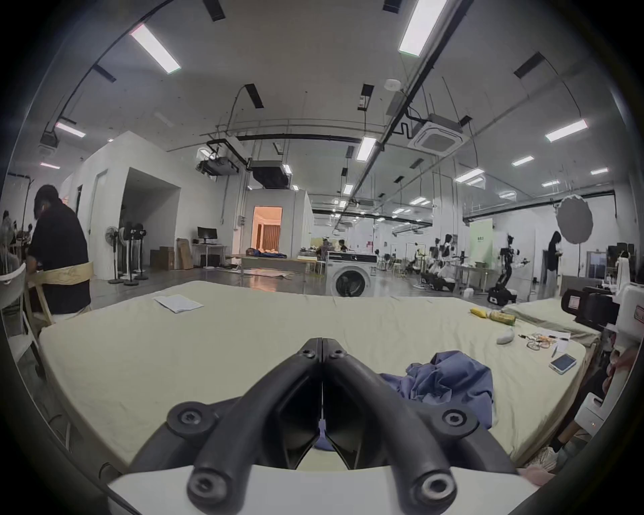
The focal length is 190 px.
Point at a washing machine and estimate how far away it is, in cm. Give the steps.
Pixel: (350, 272)
Edges: (326, 273), (375, 276)
Apparent size = sqrt((375 - 326)**2 + (276 - 273)**2) = 49 px
Actual size ~ 58.3 cm
Distance = focal length * actual size / apparent size = 190 * 58.3 / 49 = 226.1 cm
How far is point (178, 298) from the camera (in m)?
0.716
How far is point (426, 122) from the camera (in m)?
2.557
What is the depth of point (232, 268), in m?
6.210
